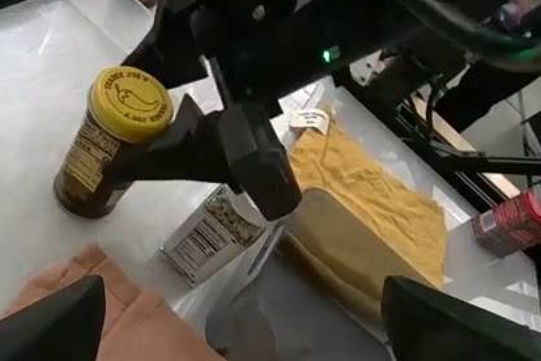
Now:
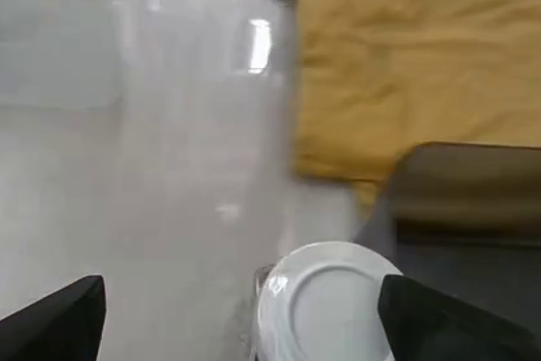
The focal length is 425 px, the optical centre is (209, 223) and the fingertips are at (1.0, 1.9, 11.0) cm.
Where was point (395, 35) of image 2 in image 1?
[335, 184]
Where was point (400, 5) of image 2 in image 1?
[345, 174]
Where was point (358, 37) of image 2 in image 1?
[320, 169]
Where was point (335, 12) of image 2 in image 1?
[315, 151]
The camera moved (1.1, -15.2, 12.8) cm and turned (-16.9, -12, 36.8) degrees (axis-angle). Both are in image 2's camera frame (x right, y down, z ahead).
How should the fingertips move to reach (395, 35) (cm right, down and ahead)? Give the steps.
Same point in image 1: (335, 184)
Lens distortion: small
With the camera's turn undone = (335, 184) rotated by (16.9, 12, -36.8) degrees = (349, -66)
Shift in y = -66 - 35 = -101 px
Pixels from centre = -66 - 223 = -289 px
Depth = (focal length * move down - pixels from centre * move ahead) / shift = (425 * (-15.2) - (-289) * 12.8) / (-101) = (-6460 - (-3699.2)) / (-101) = -2760.8 / (-101) = 27.3 cm
Right of the camera ≈ 12.1 cm
Down from the camera ≈ -12.2 cm
From the fingertips = (right, down, depth) - fingertips = (12.1, -12.2, 27.3) - (1.0, 1.9, 11.0) = (11.1, -14.1, 16.3) cm
Would closing now pinch that exact spot? no
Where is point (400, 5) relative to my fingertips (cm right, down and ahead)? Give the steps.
Same point in image 1: (345, 174)
Lens distortion: small
With the camera's turn undone = (345, 174) rotated by (16.9, 12, -36.8) degrees = (353, -86)
Shift in y = -86 - 5 = -91 px
Pixels from centre = -86 - 223 = -309 px
Depth = (focal length * move down - pixels from centre * move ahead) / shift = (425 * (-15.2) - (-309) * 12.8) / (-91) = (-6460 - (-3955.2)) / (-91) = -2504.8 / (-91) = 27.5 cm
Right of the camera ≈ 12.5 cm
Down from the camera ≈ -14.3 cm
From the fingertips = (right, down, depth) - fingertips = (12.5, -14.3, 27.5) - (1.0, 1.9, 11.0) = (11.5, -16.2, 16.5) cm
Would closing now pinch that exact spot? no
